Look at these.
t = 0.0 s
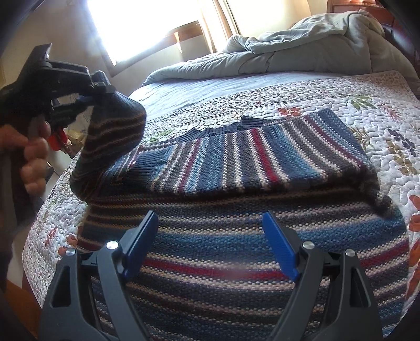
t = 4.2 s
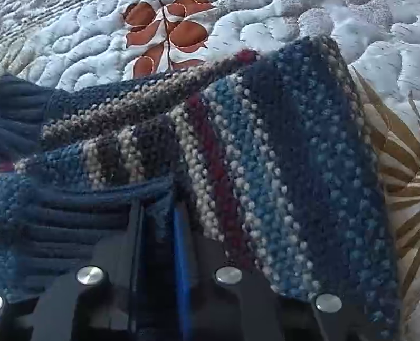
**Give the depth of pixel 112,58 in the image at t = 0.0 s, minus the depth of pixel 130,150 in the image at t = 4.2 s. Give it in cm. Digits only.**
131.6

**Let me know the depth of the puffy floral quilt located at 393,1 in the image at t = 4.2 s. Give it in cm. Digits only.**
14.5

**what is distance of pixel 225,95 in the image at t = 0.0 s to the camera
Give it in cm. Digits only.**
53.4

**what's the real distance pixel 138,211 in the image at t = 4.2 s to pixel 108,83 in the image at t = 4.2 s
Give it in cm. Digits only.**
7.9

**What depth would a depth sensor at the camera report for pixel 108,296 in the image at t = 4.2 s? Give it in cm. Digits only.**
7.3

